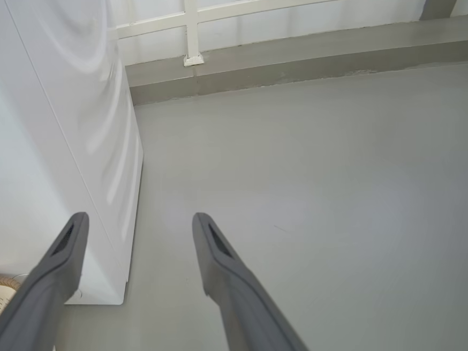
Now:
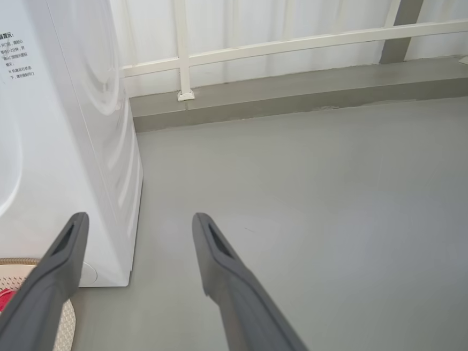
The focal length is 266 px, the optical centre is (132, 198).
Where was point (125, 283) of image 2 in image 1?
[118, 300]
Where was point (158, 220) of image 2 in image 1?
[161, 213]
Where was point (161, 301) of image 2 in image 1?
[165, 323]
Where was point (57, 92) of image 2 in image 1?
out of view
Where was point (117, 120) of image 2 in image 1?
[104, 85]
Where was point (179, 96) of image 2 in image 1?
[186, 61]
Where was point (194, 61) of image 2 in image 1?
[203, 16]
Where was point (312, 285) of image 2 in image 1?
[366, 304]
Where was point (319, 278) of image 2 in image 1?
[375, 295]
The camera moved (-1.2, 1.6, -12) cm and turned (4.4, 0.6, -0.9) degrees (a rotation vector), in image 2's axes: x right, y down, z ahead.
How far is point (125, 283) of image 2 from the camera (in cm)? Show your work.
Match in image 1: (118, 300)
Lens distortion: small
With the camera's turn undone = (118, 300) rotated by (-4.4, -0.6, 0.9) degrees = (113, 324)
Shift in y = 324 - 283 = 41 px
Pixels from centre = 324 - 198 = 126 px
Depth = (focal length × move down - pixels from centre × move ahead) / shift = (266 × 1.6 - 126 × (-12)) / 41 = (425.6 - (-1512)) / 41 = 1937.6 / 41 = 47.3 cm
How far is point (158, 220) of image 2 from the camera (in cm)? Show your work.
Match in image 1: (161, 213)
Lens distortion: small
With the camera's turn undone = (161, 213) rotated by (-4.4, -0.6, 0.9) degrees = (158, 234)
Shift in y = 234 - 220 = 14 px
Pixels from centre = 234 - 198 = 36 px
Depth = (focal length × move down - pixels from centre × move ahead) / shift = (266 × 1.6 - 36 × (-12)) / 14 = (425.6 - (-432)) / 14 = 857.6 / 14 = 61.3 cm
